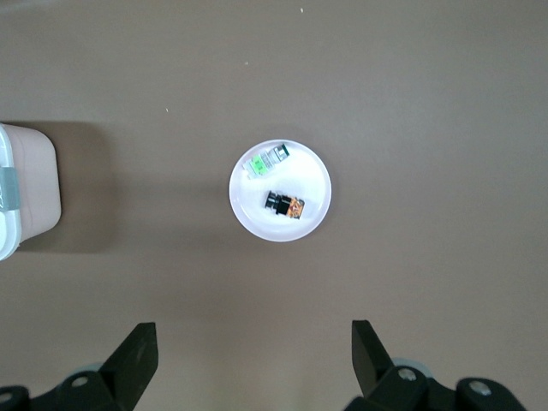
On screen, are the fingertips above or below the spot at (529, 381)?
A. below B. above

B

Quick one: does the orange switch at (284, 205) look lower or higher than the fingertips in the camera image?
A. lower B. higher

B

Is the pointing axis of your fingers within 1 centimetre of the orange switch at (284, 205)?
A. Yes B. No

B

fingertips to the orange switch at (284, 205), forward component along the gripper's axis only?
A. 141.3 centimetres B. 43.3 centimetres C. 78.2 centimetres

B

